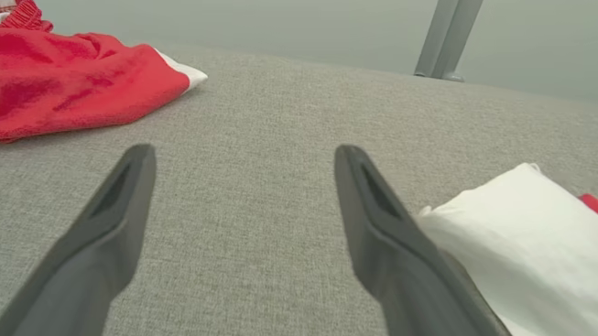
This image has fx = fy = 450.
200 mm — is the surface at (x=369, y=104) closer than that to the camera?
no
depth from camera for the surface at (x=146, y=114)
307 mm
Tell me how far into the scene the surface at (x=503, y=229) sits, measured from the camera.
226 mm
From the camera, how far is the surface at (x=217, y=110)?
329 mm
